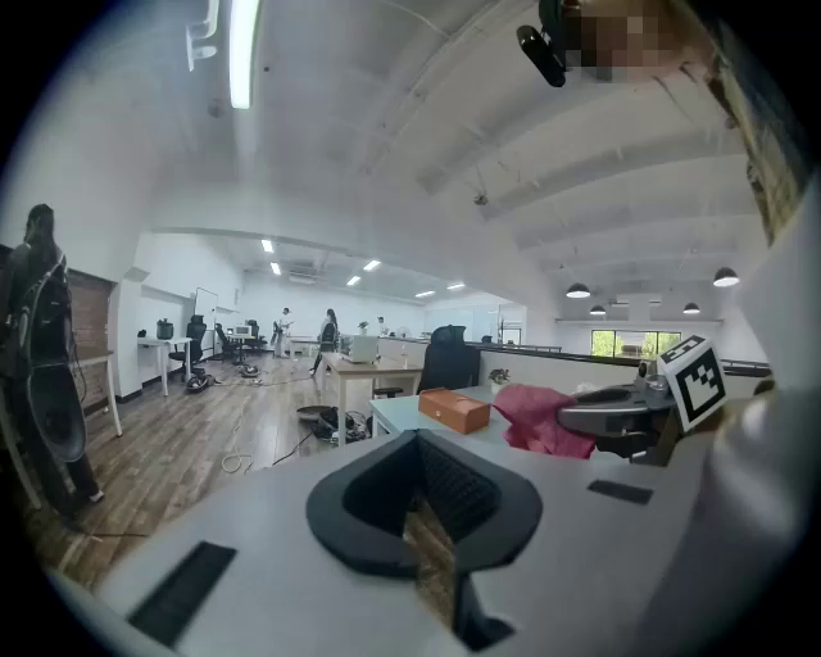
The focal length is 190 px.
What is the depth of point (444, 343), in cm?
146.7
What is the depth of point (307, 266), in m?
5.279
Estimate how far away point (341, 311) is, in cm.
560.9
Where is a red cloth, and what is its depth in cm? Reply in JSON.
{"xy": [548, 416], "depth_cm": 19.4}
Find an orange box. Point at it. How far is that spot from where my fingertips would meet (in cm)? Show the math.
Where the fingertips would meet: pixel (426, 419), depth ≈ 11.0 cm
Orange box: pixel (453, 408), depth ≈ 61.7 cm
Forward = object depth − fingertip depth = 61.7 − 11.0 = 50.7 cm
Right of the fingertips ≈ 12.8 cm
Down from the fingertips ≈ 20.8 cm
Straight-line distance = √(forward² + right² + down²) = √(50.7² + 12.8² + 20.8²) = 56.3 cm
